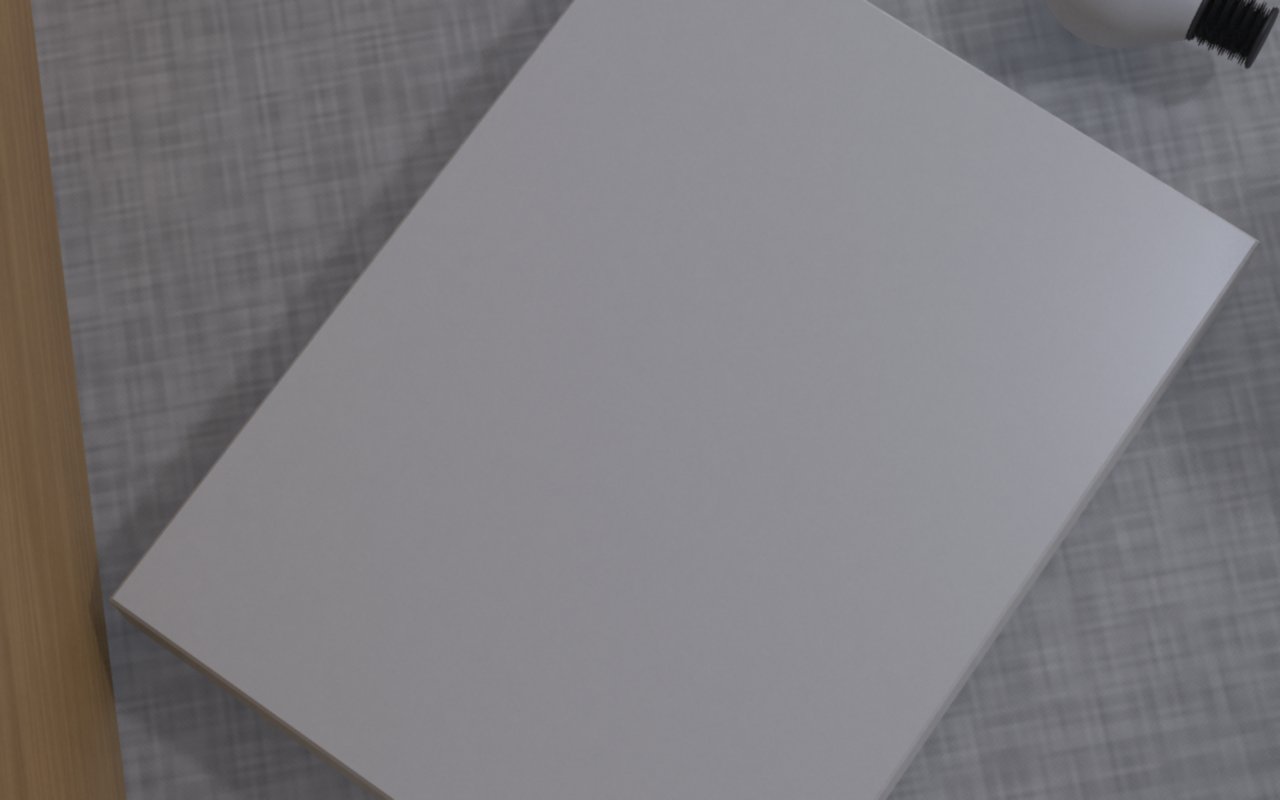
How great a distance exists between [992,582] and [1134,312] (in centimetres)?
7.4

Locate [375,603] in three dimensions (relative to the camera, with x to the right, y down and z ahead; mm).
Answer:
(-61, 47, 651)

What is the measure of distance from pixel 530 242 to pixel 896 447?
100mm

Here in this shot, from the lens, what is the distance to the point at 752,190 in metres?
0.678

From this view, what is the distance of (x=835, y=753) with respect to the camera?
636 mm

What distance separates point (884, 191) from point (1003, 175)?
1.12 inches

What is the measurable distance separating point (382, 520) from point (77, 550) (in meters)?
0.071

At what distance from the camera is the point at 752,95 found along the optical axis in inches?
27.00

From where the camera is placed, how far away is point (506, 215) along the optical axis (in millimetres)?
679

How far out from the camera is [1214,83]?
708 millimetres

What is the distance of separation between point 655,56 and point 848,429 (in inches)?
4.14

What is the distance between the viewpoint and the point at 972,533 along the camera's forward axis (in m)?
0.650

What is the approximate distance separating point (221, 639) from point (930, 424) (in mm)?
170

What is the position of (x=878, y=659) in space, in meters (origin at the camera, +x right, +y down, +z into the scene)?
(0.054, 0.059, 0.642)

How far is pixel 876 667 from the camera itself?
642 mm

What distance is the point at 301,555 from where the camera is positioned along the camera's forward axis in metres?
0.656

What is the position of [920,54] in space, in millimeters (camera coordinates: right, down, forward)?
(68, -83, 687)

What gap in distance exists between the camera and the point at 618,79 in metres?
0.689
